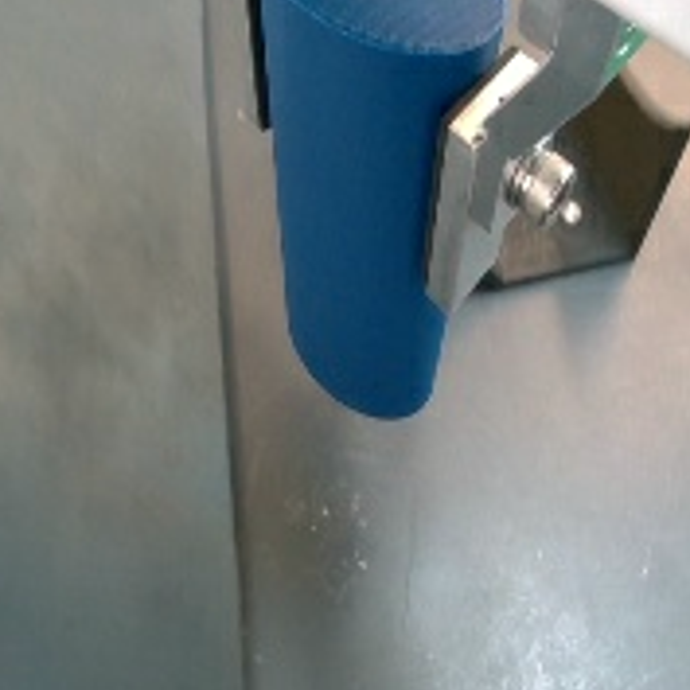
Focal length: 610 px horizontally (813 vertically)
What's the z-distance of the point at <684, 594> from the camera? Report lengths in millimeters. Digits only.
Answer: 262
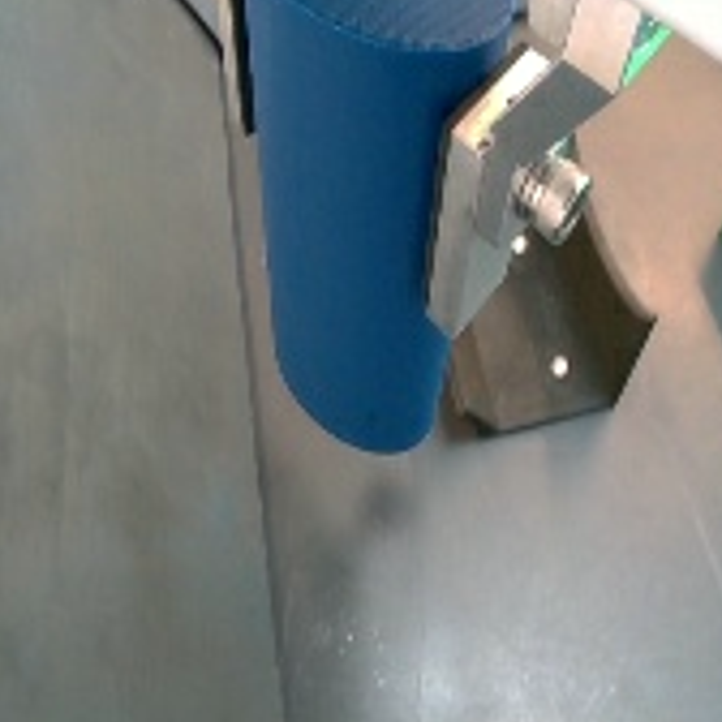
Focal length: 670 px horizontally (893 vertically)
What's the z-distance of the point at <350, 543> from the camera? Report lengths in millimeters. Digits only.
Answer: 395
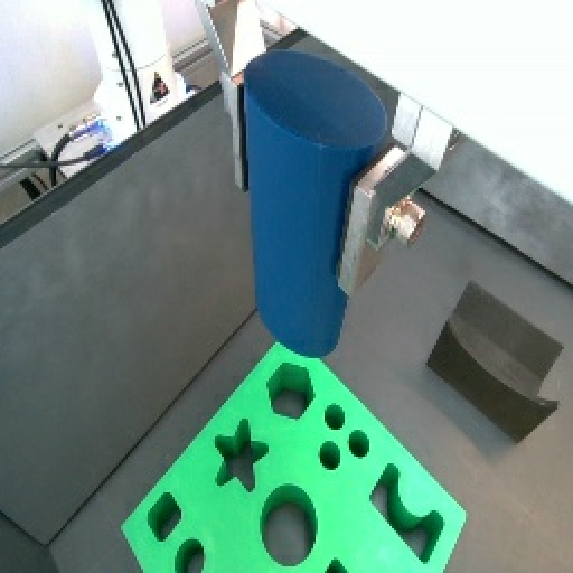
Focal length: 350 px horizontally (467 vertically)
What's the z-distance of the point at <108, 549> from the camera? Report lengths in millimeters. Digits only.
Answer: 359
